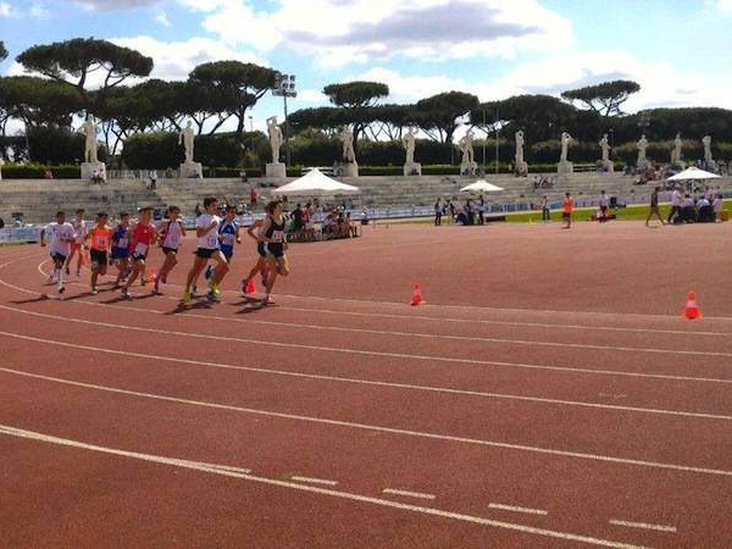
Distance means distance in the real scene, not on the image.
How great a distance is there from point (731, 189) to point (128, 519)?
81637mm

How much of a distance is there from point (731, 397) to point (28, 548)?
587 centimetres

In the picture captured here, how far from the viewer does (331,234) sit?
33261 millimetres

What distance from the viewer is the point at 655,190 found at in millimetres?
32730

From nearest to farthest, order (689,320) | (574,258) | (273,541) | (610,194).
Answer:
(273,541), (689,320), (574,258), (610,194)

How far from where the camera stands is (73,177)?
54.7 metres

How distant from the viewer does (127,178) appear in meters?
54.3

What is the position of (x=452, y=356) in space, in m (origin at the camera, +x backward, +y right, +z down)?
(-9.67, 1.00, 0.95)

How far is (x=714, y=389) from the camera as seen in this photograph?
7742mm

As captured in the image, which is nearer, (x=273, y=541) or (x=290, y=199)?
(x=273, y=541)

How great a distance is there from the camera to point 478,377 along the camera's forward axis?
8562mm

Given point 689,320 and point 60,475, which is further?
point 689,320

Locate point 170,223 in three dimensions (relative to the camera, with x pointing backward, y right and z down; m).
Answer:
(-16.28, -3.80, -0.98)

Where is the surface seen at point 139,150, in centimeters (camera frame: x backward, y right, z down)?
(-7477, -2018, -1104)

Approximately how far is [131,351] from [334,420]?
4348 mm

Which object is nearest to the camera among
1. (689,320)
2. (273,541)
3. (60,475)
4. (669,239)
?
(273,541)

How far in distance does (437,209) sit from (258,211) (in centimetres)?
1175

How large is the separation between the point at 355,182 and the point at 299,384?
181 ft

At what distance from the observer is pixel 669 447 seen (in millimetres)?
6163

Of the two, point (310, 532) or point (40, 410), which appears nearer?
point (310, 532)

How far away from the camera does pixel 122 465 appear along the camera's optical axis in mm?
6220

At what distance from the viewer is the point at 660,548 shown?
447 centimetres

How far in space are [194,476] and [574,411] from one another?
10.7 feet
